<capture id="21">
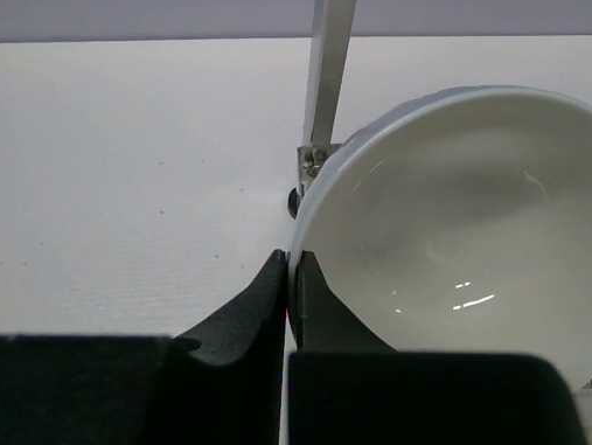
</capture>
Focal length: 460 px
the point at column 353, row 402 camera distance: 3.2 cm
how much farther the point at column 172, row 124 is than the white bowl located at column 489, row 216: 13.7 cm
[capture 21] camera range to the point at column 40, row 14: 30.3 cm
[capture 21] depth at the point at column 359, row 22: 32.6 cm
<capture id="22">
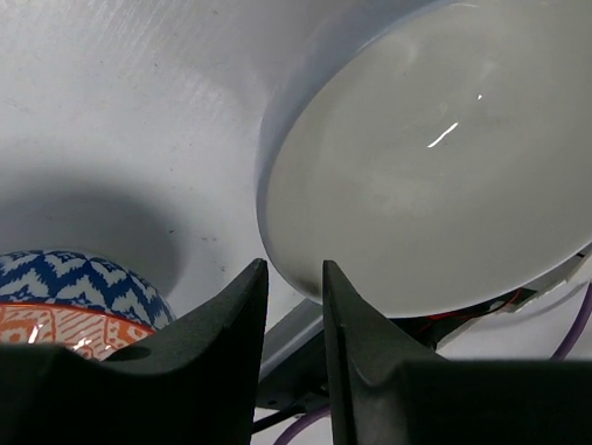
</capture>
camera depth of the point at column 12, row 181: 18.0 cm
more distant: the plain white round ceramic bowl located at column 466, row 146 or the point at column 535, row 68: the plain white round ceramic bowl located at column 466, row 146
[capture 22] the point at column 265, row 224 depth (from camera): 13.0 cm
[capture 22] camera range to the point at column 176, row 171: 18.7 cm
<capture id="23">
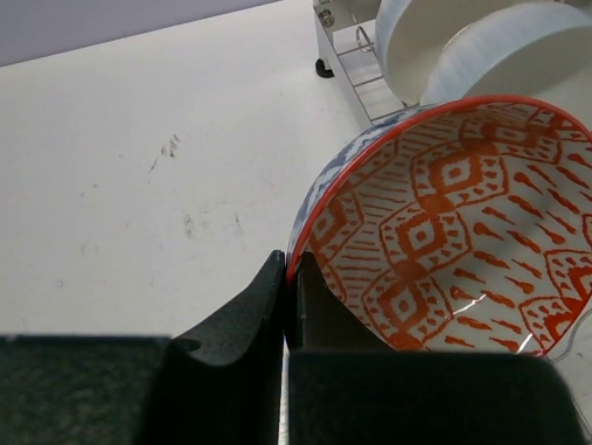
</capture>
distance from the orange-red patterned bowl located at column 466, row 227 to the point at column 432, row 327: 4.2 cm
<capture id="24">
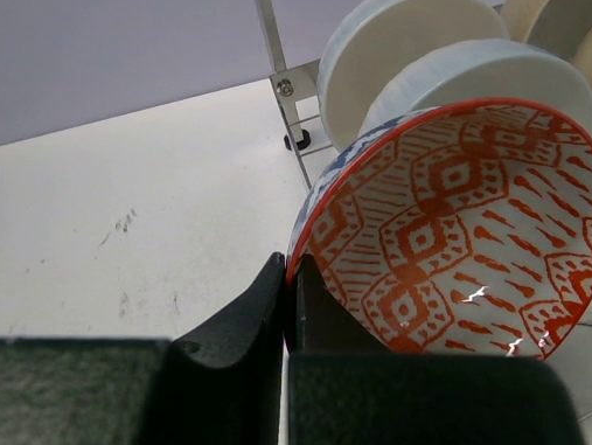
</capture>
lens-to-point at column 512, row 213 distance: 17.2 cm
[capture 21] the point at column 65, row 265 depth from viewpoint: 25.6 cm
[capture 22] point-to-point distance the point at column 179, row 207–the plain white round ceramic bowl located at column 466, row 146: 12.1 cm
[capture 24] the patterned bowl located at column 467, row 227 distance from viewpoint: 18.0 cm
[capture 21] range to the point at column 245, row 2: 30.6 cm
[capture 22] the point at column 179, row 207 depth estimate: 20.1 cm
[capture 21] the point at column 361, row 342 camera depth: 8.1 cm
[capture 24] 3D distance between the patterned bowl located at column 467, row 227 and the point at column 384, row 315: 4.8 cm
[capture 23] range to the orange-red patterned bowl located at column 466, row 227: 17.8 cm
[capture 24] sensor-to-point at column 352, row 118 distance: 27.2 cm
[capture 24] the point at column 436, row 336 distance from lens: 18.0 cm
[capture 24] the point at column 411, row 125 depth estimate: 12.7 cm
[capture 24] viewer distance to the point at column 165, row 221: 37.7 cm
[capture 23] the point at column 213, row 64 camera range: 45.1 cm
